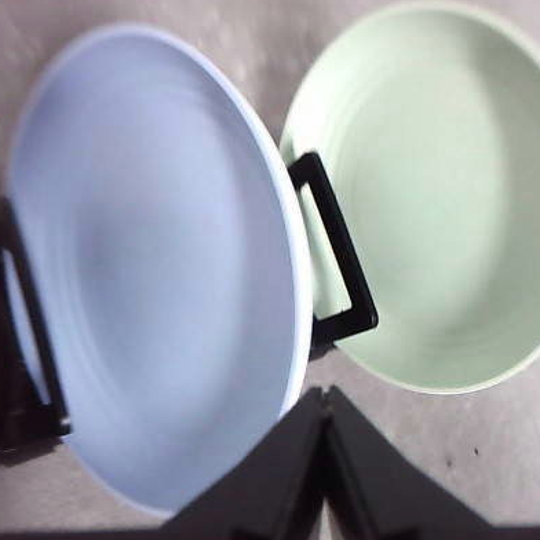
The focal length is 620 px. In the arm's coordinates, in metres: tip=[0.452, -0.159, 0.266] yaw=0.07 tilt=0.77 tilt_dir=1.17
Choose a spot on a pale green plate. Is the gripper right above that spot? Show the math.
Pale green plate: pixel (445, 127)
Spot straight below the gripper: (165, 460)
Offset right in the picture ~ 0.121 m
Offset up in the picture ~ 0.164 m
Picture right, in the arm's axes = (cos(yaw), sin(yaw)) = (cos(0.07), sin(0.07)) = (0.998, 0.070)
Picture up, in the arm's axes = (-sin(yaw), cos(yaw)) = (-0.070, 0.998)
Move = offset right * picture right + offset up * picture up = 0.121 * (0.998, 0.070) + 0.164 * (-0.070, 0.998) = (0.109, 0.172) m
New position = tip + move = (0.452, -0.159) + (0.109, 0.172) = (0.561, 0.013) m
Distance to move = sqrt(0.109**2 + 0.172**2) = 0.204 m
Lined up (within 0.02 m)? 0.204 >= 0.02, so no
